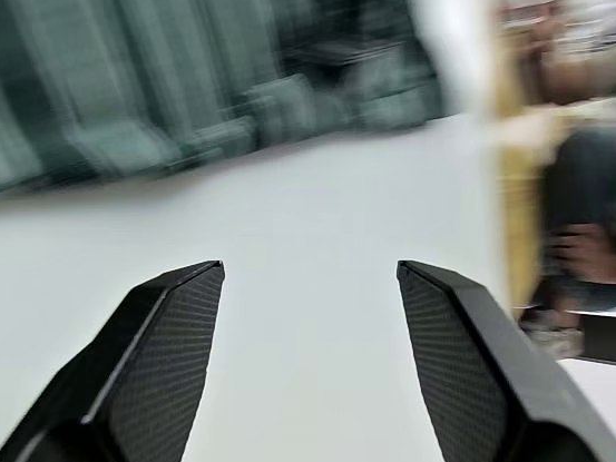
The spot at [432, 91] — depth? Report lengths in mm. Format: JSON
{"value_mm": 329}
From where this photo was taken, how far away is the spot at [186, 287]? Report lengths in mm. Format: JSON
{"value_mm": 78}
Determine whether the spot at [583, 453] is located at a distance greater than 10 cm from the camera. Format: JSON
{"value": false}
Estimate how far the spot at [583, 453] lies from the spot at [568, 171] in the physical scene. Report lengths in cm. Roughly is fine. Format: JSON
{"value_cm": 96}
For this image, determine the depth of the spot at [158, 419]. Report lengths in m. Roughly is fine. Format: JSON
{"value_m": 0.06}
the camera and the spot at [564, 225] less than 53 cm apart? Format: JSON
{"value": false}
